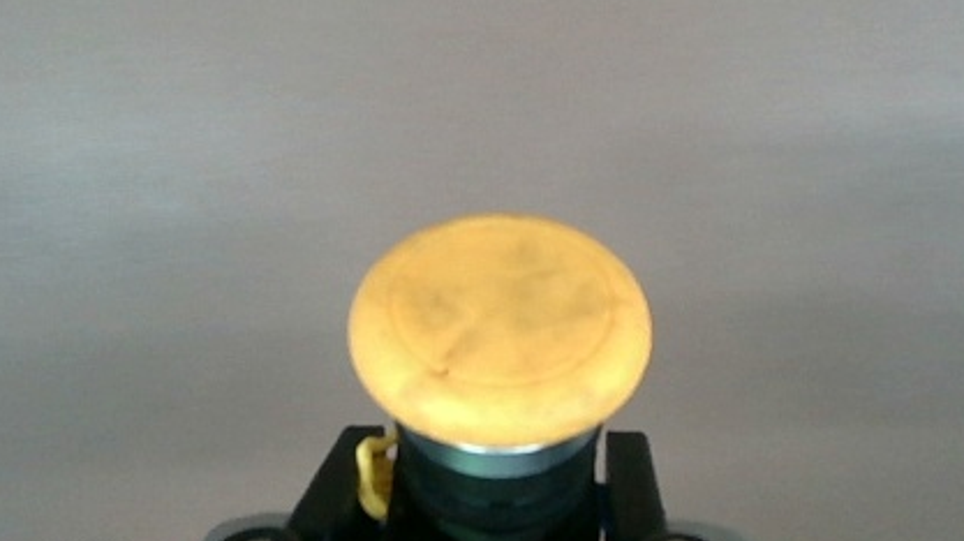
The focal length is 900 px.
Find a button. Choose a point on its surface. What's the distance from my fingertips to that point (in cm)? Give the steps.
Where the fingertips would meet: at (491, 515), depth ≈ 16.4 cm
Button: at (500, 410), depth ≈ 10.8 cm
Forward = object depth - fingertip depth = 10.8 - 16.4 = -5.6 cm
Right of the fingertips ≈ 0.5 cm
Down from the fingertips ≈ -3.4 cm
Total distance = √(forward² + right² + down²) = √((-5.6)² + 0.5² + (-3.4)²) = 6.6 cm
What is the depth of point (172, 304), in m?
0.317
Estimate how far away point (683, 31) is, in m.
0.320
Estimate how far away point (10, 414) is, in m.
0.316
